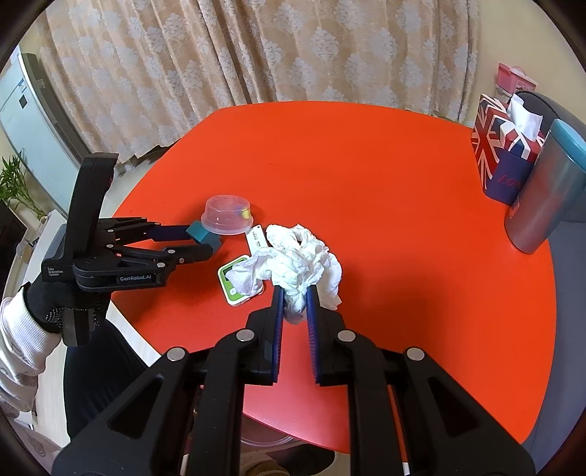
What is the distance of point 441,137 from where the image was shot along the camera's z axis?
11.74 inches

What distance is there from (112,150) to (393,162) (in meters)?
2.020

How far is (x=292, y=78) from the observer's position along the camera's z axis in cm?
92.5

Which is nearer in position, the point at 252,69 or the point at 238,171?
the point at 238,171

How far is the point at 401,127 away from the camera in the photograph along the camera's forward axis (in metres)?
0.328

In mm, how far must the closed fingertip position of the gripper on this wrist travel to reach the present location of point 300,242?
34

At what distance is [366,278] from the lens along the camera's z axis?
20.0 cm

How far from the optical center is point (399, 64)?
753 millimetres

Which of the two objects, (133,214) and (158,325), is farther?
(133,214)

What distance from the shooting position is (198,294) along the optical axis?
0.733 feet

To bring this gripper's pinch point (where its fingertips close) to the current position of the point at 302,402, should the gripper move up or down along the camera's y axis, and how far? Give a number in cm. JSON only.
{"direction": "down", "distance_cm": 9.8}

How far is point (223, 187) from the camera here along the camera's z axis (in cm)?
31.6

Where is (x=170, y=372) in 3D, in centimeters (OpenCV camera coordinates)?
(-3.9, 4.3, 5.4)

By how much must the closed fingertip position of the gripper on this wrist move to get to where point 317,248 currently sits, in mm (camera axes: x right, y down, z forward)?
(13, -30, 3)

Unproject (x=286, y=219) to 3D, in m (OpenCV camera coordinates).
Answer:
(-0.007, -0.020, 0.258)

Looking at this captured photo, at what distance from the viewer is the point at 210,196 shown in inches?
12.28

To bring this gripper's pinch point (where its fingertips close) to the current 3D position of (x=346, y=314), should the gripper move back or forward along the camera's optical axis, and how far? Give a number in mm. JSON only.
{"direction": "forward", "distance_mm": 56}

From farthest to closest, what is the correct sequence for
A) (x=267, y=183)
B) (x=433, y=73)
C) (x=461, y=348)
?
(x=433, y=73)
(x=267, y=183)
(x=461, y=348)

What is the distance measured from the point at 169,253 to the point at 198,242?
58mm

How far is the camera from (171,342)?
19.5 cm

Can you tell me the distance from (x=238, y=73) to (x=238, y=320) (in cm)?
117.1

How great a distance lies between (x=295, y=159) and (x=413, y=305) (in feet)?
0.832

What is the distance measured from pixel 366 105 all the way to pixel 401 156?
0.186 meters

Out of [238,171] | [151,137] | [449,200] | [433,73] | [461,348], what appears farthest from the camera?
[151,137]

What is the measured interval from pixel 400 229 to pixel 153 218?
35.4cm

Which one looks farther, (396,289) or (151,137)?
(151,137)

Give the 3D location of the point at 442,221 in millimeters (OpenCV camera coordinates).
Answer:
(170, -18, 215)
